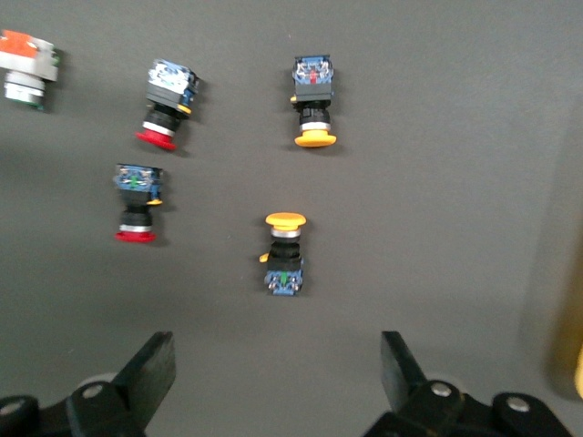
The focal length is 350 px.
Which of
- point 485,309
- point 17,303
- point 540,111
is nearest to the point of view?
point 540,111

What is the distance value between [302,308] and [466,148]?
0.232 m

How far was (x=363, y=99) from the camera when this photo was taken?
34.3cm

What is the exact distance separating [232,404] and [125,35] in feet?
1.338

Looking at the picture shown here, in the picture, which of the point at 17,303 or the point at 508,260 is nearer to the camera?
the point at 508,260

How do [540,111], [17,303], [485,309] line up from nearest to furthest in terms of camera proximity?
[540,111] < [485,309] < [17,303]

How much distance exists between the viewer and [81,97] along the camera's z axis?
35.6 cm

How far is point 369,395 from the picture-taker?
1.275ft

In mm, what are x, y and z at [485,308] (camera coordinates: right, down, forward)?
(201, 93, 367)

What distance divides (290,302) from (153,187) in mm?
184

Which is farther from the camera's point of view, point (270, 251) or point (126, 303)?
point (126, 303)

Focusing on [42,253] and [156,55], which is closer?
[156,55]

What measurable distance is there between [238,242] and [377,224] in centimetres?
14.5

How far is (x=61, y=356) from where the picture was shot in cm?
40.1

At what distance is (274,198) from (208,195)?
0.227 ft

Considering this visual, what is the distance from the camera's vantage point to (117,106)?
1.167 ft

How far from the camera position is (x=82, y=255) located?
382mm

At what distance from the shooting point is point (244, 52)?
0.342 m

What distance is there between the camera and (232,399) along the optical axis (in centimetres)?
39.8

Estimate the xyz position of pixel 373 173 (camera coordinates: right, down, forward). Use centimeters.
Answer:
(8.0, -4.6, 35.3)

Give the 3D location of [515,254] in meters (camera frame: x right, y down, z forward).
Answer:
(0.225, 0.035, 0.357)

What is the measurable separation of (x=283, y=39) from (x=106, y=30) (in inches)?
6.95

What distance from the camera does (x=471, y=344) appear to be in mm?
373
